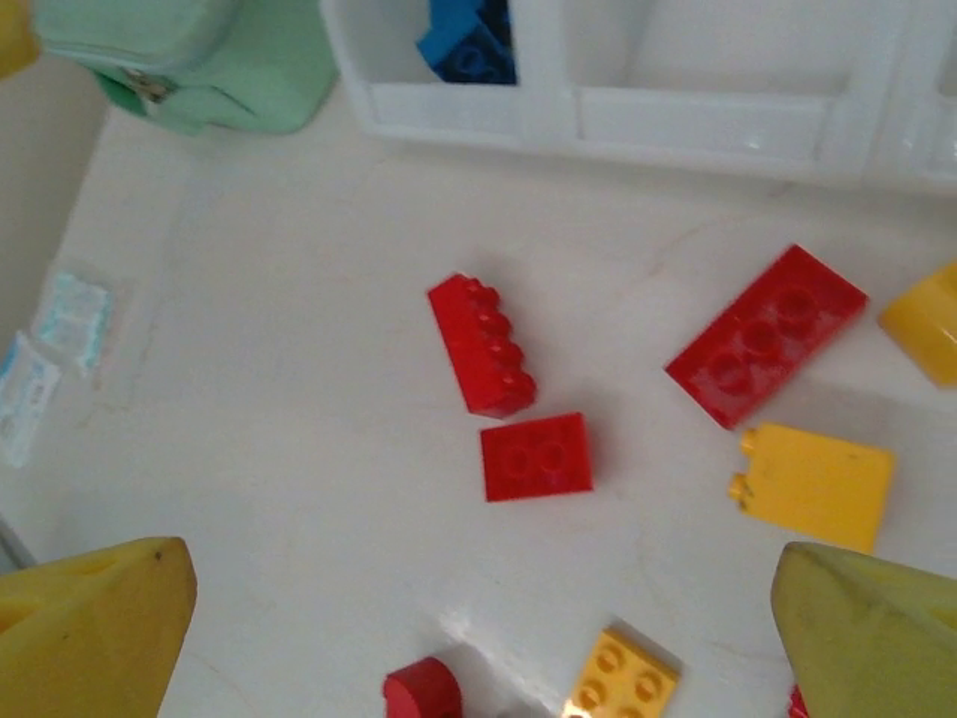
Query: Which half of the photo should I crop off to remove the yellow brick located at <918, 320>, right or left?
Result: right
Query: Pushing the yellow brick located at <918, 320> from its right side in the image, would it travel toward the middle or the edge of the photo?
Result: the middle
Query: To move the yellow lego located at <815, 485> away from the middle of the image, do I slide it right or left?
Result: right
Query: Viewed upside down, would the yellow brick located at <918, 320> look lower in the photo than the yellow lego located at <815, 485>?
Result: yes
